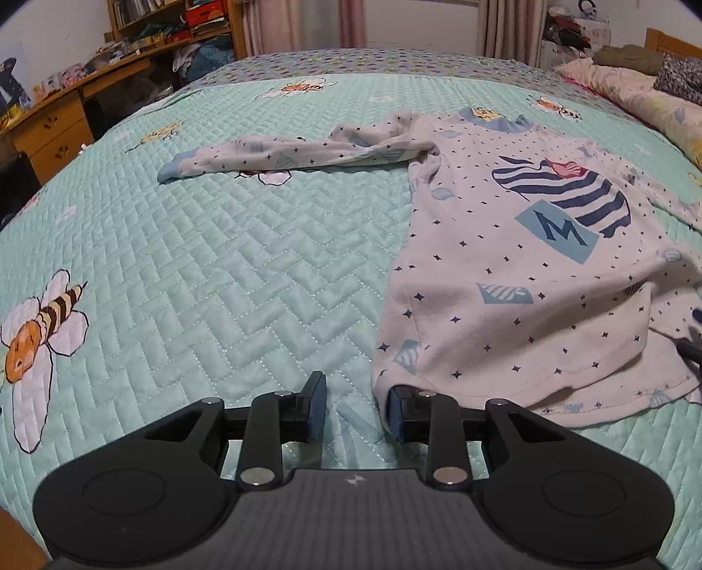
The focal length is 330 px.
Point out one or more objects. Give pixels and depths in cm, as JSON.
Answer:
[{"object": "quilt", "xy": [219, 272], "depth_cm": 22.3}, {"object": "shirt", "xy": [504, 281], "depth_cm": 19.2}]

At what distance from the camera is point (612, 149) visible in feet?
1.312

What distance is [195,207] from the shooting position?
0.936 ft

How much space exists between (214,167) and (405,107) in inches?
12.63

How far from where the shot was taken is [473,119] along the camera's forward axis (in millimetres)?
394

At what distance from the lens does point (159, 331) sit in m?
0.190

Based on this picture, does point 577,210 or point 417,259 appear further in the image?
point 577,210

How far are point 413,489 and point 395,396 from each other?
5.5 centimetres

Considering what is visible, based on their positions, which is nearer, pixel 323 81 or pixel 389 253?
pixel 389 253

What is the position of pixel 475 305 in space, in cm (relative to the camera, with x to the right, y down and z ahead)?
(6.8, 0.0, 17.4)

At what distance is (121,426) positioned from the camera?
14.6 centimetres

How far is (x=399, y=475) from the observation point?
0.198 feet

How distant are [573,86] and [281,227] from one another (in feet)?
4.592

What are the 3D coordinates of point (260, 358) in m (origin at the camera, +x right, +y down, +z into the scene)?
(-0.052, 0.030, 0.177)

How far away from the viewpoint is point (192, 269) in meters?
0.227

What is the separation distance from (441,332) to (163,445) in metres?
0.140

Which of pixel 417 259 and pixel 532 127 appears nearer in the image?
pixel 417 259

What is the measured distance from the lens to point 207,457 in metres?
0.069
